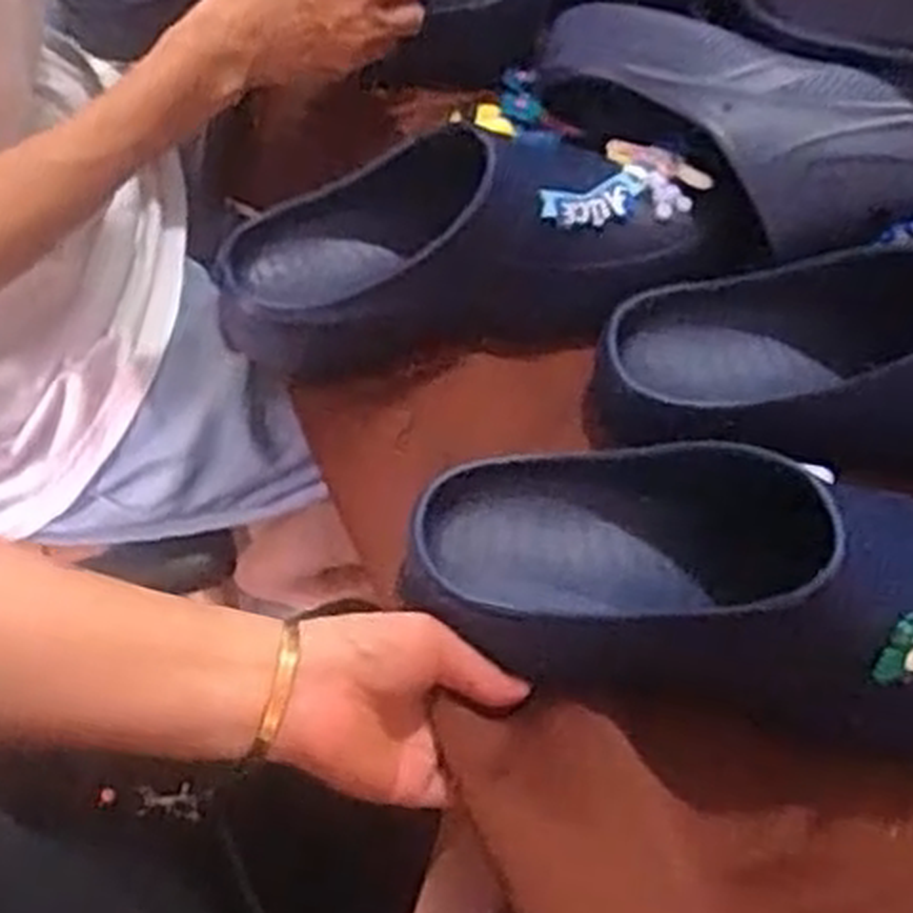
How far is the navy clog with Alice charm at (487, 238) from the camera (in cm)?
61.4
